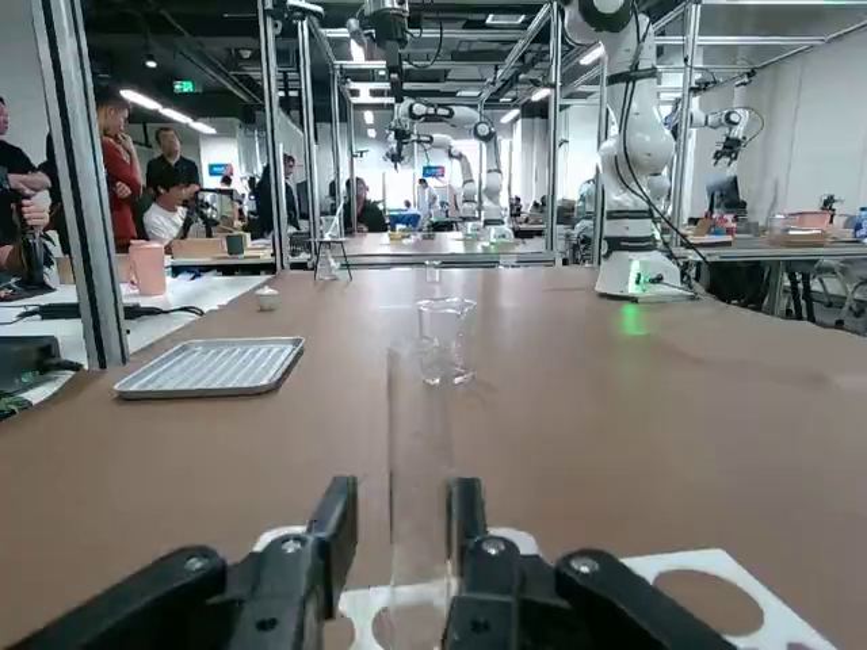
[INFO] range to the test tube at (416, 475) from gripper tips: 3.1 cm.
